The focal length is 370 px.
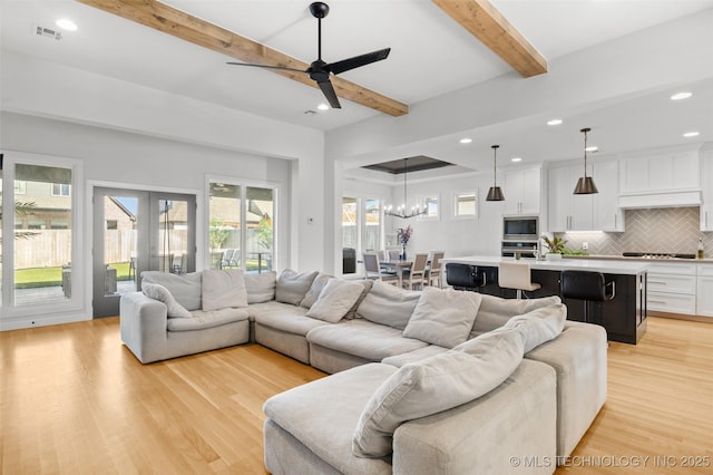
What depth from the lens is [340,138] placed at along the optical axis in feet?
21.0

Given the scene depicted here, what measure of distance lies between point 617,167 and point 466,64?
14.9 feet

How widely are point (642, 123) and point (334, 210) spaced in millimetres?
4658

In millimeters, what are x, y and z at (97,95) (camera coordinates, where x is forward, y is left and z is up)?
(4453, 3148, 1726)

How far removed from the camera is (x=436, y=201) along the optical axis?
988cm

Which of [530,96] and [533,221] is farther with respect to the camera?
[533,221]

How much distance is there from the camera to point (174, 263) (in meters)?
6.18

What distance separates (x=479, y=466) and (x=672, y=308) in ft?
21.2

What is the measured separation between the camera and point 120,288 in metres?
5.74

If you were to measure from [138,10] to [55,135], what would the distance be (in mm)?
3189

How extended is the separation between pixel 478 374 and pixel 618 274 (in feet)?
13.1

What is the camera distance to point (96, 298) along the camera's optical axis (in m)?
5.50

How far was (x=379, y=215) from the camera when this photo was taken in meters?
10.7

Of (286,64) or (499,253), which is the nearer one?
(286,64)

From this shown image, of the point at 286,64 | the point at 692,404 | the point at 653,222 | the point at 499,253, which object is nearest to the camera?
the point at 692,404

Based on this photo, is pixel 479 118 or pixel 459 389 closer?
pixel 459 389

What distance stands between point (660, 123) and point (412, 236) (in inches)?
243

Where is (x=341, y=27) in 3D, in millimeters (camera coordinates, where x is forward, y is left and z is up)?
(3365, 138, 1929)

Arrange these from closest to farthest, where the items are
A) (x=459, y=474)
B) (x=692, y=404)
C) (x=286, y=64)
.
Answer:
(x=459, y=474), (x=692, y=404), (x=286, y=64)

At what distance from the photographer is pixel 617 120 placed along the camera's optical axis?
192 inches

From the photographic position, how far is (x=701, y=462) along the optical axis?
2.10 metres

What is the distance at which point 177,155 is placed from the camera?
6.14 meters

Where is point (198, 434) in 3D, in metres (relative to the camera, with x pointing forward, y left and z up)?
(2.37, 1.02, -1.27)
